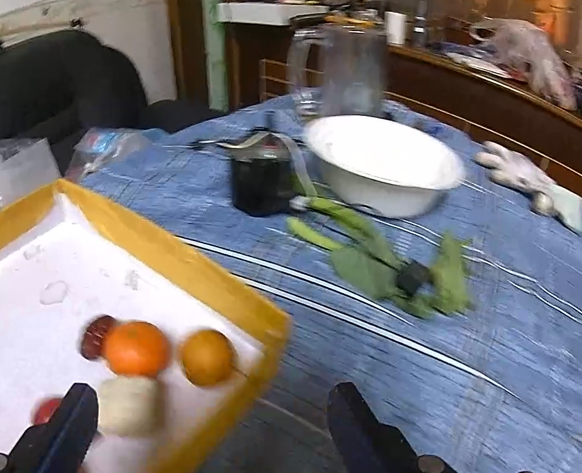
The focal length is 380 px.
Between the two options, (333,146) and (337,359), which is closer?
(337,359)

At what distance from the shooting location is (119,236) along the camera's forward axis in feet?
0.820

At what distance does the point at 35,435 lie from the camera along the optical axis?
2.50 inches

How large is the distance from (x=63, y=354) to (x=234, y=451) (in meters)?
0.118

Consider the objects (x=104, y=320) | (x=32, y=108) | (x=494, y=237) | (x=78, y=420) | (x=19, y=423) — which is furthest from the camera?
(x=32, y=108)

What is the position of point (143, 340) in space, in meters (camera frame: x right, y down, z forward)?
(-0.075, 0.053, 0.175)

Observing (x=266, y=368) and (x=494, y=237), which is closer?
(x=266, y=368)

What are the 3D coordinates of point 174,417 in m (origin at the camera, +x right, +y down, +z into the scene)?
(-0.058, 0.093, 0.170)

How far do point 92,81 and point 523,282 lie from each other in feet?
3.603

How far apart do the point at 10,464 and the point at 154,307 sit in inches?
6.89

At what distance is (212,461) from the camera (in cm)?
15.7

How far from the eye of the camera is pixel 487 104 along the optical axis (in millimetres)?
689

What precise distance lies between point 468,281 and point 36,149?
2.359 ft

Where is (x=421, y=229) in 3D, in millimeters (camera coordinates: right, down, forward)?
(118, -9, 327)

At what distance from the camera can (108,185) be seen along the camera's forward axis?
32.9 centimetres

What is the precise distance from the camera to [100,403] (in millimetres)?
145

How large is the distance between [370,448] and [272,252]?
199 millimetres

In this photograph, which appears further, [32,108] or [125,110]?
[125,110]

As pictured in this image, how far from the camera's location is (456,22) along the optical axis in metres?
0.777

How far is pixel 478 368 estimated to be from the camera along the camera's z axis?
212mm

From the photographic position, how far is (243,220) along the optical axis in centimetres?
30.3

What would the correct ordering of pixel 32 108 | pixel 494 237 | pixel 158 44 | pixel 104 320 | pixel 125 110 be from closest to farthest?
1. pixel 104 320
2. pixel 494 237
3. pixel 32 108
4. pixel 125 110
5. pixel 158 44

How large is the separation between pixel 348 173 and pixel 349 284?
10.0 cm
